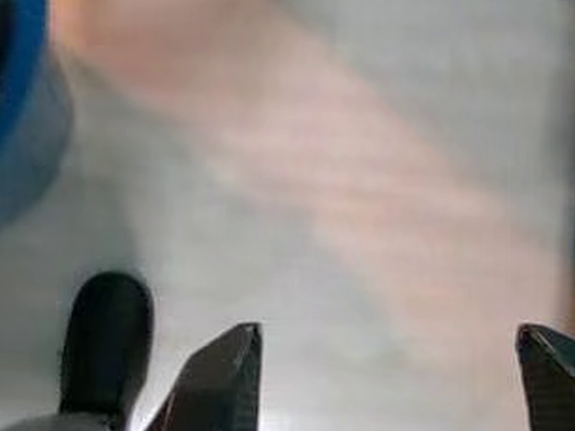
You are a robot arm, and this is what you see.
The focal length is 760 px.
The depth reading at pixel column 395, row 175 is 27 inches.
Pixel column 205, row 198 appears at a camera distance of 26 inches.
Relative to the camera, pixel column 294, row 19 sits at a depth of 27 inches.
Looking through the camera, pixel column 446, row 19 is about 27 inches away.
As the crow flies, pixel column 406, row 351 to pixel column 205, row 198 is 9 inches.
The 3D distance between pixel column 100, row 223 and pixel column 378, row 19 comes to 12 inches.
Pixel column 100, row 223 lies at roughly 25 inches from the camera.
